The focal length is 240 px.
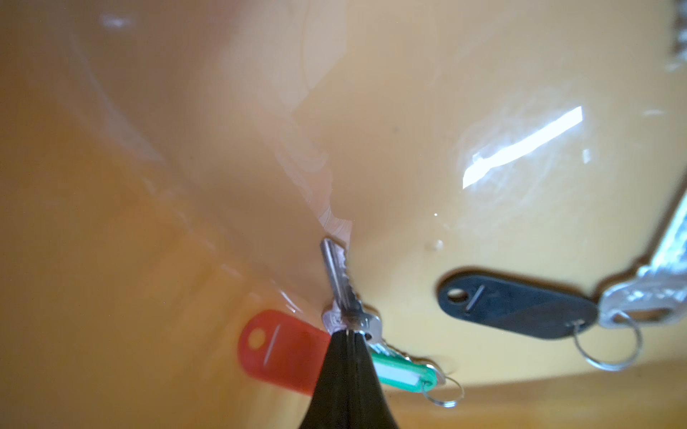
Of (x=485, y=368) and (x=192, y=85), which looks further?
(x=485, y=368)

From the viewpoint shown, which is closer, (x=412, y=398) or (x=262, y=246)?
(x=262, y=246)

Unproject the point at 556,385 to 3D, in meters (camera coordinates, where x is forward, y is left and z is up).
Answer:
(0.104, -0.092, -0.071)

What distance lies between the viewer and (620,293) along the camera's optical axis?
71 millimetres

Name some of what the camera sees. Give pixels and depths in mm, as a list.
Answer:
- storage box (445, 111): 53 mm

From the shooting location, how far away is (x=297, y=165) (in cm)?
6.6

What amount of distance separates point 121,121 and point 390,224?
0.080 m

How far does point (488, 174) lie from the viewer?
59 millimetres

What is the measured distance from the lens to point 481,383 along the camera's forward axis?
0.112 metres

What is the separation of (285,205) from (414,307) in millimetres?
59

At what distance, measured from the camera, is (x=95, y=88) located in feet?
0.202

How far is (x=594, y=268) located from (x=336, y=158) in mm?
79

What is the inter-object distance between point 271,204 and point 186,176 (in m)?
0.027

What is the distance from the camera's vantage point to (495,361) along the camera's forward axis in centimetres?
10.1

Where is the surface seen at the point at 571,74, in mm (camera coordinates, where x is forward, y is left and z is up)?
(46, -44, 25)

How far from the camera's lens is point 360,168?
2.51 inches

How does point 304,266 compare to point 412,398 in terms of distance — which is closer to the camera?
point 304,266

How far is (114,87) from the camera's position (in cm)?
6.1
